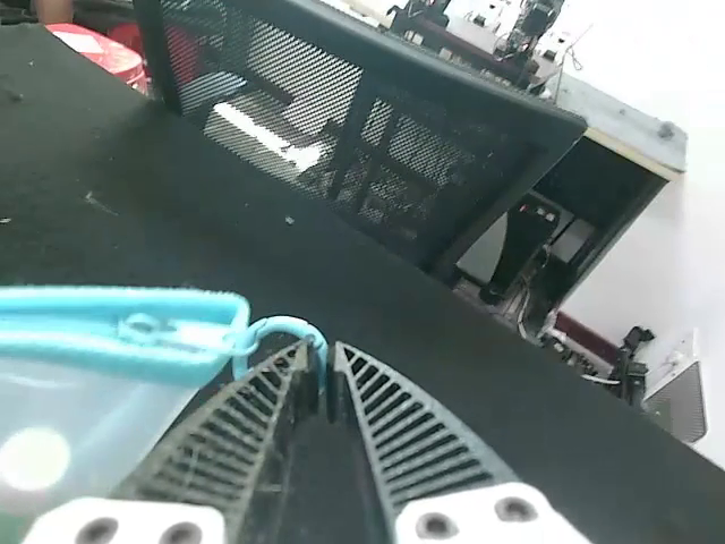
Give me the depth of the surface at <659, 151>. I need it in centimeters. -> Roughly 122.7 centimeters.
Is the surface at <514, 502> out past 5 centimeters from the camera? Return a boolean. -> true
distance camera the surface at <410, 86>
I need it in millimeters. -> Looks like 475 millimeters.
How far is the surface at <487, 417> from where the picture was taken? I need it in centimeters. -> Estimated at 40.3 centimeters.
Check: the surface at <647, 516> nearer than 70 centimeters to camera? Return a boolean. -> true
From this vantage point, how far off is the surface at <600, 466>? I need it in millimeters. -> The camera is 407 millimeters from the surface at <600, 466>.
